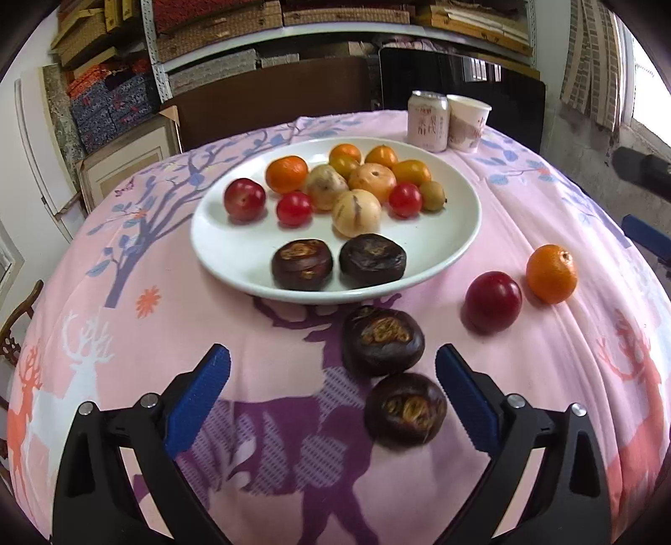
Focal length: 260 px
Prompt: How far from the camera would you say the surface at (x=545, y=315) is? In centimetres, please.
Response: About 14.6 centimetres

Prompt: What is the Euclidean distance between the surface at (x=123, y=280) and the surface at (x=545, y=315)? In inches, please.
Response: About 15.4 inches

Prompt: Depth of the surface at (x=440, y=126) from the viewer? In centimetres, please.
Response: About 30.6 centimetres

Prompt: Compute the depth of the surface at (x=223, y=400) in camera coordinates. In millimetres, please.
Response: About 132 millimetres

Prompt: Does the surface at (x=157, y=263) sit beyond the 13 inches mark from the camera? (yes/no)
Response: No

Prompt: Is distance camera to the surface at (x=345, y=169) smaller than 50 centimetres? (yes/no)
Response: Yes

